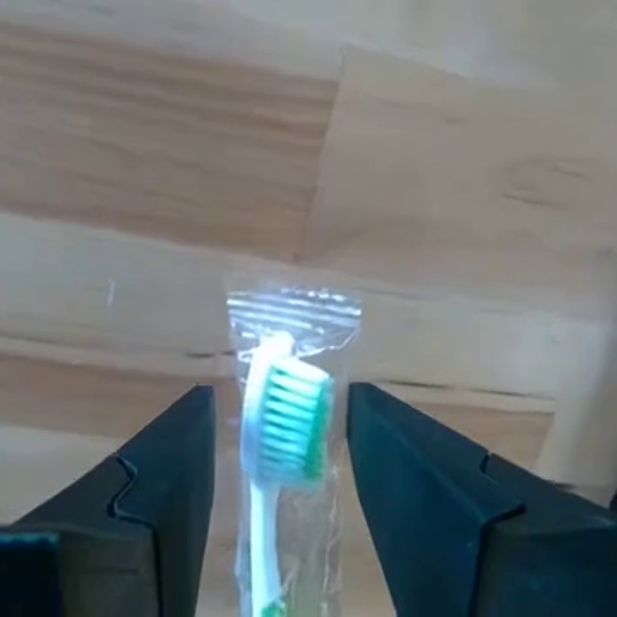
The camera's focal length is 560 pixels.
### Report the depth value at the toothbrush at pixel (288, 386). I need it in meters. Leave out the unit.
0.118

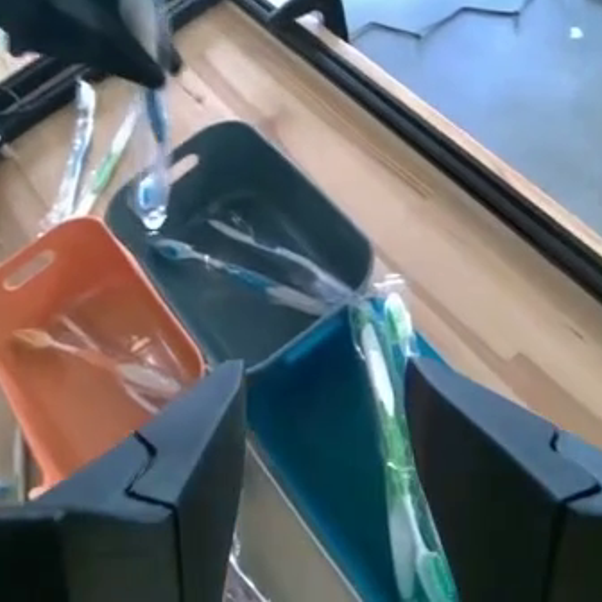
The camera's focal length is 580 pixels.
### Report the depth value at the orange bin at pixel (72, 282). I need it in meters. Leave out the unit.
0.510

